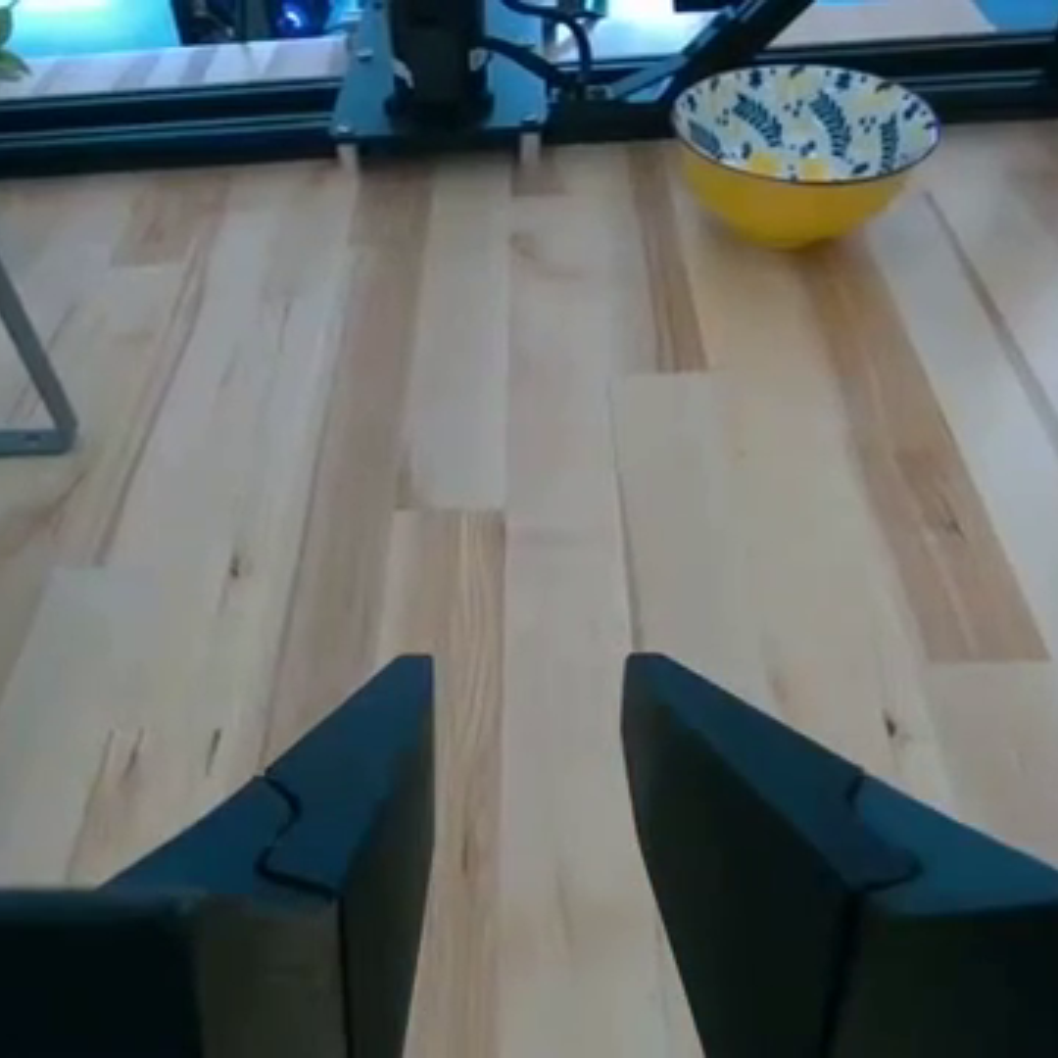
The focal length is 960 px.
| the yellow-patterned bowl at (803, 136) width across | 0.112 m |
